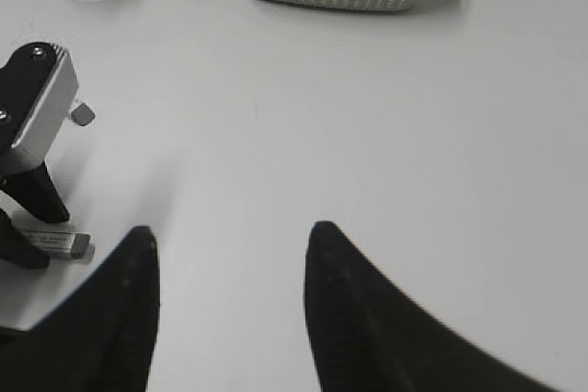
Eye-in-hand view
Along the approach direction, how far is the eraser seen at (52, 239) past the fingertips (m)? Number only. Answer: 0.203
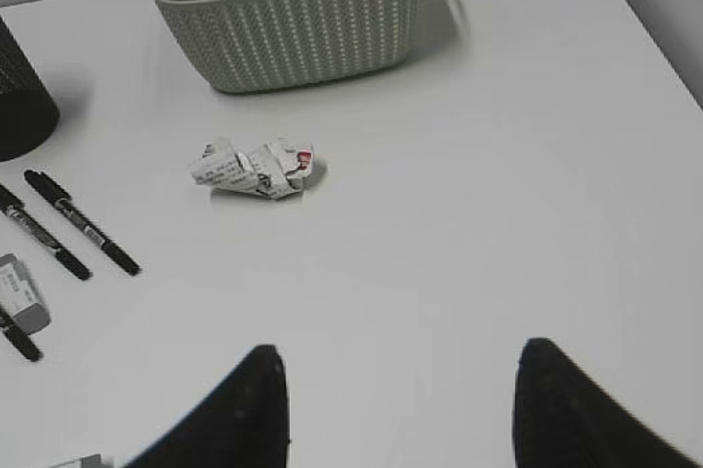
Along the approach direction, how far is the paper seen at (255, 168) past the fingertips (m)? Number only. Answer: 0.321
